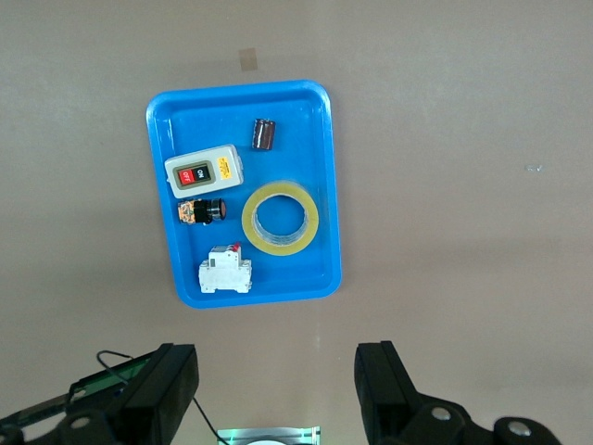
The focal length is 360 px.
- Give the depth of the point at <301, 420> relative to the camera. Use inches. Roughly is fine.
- About 26 inches.
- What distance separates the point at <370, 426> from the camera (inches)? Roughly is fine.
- About 5 inches.
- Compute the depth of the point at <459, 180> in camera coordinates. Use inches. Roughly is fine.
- About 23 inches.
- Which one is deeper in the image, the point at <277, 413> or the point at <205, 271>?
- The point at <277, 413>.
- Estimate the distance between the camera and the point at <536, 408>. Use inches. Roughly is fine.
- About 27 inches.
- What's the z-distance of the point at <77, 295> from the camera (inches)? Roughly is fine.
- About 23 inches.
